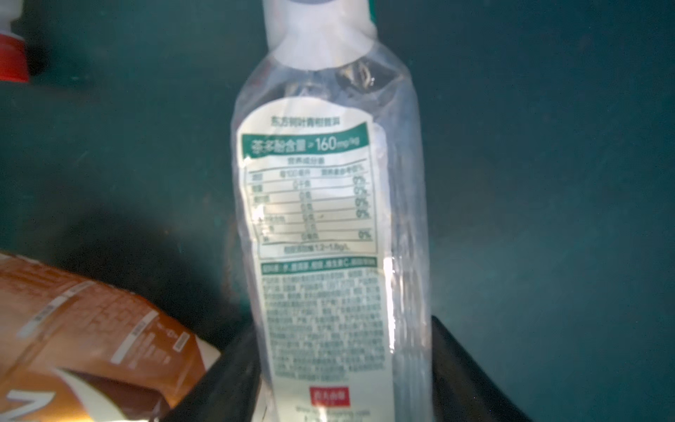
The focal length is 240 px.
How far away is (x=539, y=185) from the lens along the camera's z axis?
0.12 m

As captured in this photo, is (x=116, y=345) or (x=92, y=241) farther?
(x=92, y=241)

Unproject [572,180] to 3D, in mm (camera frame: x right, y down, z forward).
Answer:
(118, -6, 119)

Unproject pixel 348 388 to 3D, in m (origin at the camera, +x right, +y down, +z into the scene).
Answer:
(0.003, 0.058, 0.076)

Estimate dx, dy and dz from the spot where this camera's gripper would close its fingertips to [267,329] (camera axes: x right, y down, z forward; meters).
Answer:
(-0.023, -0.009, -0.017)

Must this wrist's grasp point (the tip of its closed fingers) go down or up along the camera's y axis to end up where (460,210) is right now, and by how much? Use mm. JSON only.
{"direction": "up", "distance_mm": 43}

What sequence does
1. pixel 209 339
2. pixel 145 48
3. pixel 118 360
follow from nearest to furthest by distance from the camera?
1. pixel 118 360
2. pixel 145 48
3. pixel 209 339

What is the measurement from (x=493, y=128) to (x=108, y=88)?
0.629 feet

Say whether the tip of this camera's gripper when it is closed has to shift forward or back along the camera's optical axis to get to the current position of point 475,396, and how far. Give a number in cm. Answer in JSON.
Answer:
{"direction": "back", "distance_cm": 3.6}

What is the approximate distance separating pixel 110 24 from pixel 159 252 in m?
0.11

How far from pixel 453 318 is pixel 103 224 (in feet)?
0.65

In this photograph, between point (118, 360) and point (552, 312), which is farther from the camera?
point (552, 312)

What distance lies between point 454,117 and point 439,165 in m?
0.02

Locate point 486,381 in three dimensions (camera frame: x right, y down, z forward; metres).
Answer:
(0.039, 0.046, 0.063)

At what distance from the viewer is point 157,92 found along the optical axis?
0.12 metres

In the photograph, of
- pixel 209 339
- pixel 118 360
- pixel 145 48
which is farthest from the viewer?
pixel 209 339

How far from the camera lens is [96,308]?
101mm

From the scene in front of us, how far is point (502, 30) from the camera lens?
0.11m

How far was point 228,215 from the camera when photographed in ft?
0.41

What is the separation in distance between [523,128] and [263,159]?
0.12 meters

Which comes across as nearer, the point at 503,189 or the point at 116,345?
the point at 116,345

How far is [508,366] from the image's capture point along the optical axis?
13.6 centimetres

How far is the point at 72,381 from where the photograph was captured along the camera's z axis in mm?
86

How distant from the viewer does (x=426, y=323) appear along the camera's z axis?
0.294ft

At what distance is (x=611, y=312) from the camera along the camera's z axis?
130 millimetres

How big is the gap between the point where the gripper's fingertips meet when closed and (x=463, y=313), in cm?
8.0
